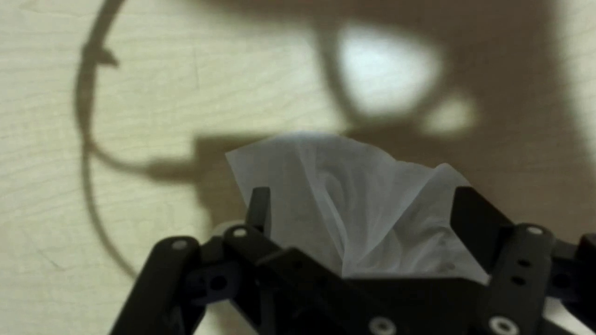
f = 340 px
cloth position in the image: 354,200
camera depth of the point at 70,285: 8.6 in
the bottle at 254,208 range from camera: No bottle visible
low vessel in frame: False
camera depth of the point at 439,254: 7.7 in
